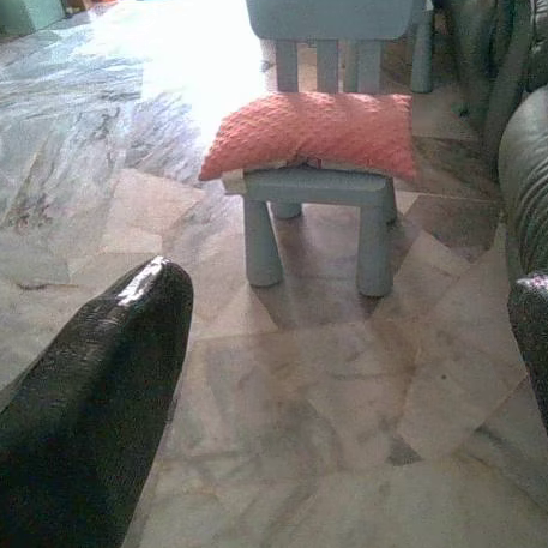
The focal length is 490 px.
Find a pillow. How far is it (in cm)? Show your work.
Position in the image: (336, 130)
Endpoints: (216, 136), (409, 135)
Size in the image = sqrt((409 - 216)^2 + (136 - 135)^2) = 193 px
Real size ≈ 39.5 cm
Distance from the camera = focal length * real size / size in the image = 490 * 39.5 / 193 = 100.3 cm
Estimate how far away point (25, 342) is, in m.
1.105
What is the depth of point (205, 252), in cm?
128.9
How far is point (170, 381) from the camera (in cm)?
9.1
